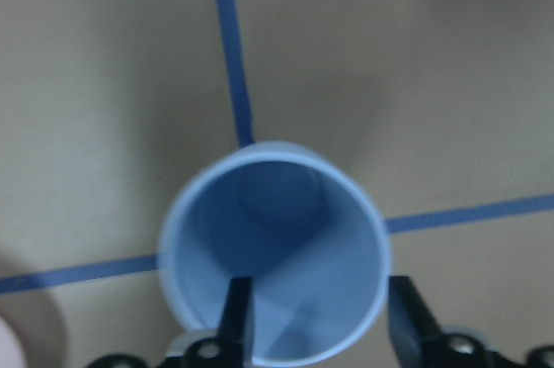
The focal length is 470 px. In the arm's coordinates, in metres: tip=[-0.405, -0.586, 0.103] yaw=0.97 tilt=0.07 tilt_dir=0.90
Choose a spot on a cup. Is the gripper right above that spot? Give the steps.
Cup: at (272, 214)
Spot straight below the gripper: (292, 214)
Error right in the picture ≈ -0.011 m
Error up in the picture ≈ 0.000 m
Picture right, in the arm's axes = (cos(yaw), sin(yaw)) = (cos(0.97), sin(0.97)) = (0.565, 0.825)
Picture up, in the arm's axes = (-sin(yaw), cos(yaw)) = (-0.825, 0.565)
Move = error right × picture right + error up × picture up = -0.011 × (0.565, 0.825) + 0.000 × (-0.825, 0.565) = (-0.006, -0.009) m
Target = tip + move = (-0.405, -0.586) + (-0.006, -0.009) = (-0.411, -0.595) m
Distance to move = √((-0.006)² + (-0.009)²) = 0.011 m
Lined up (within 0.02 m)? 0.011 < 0.02, so yes
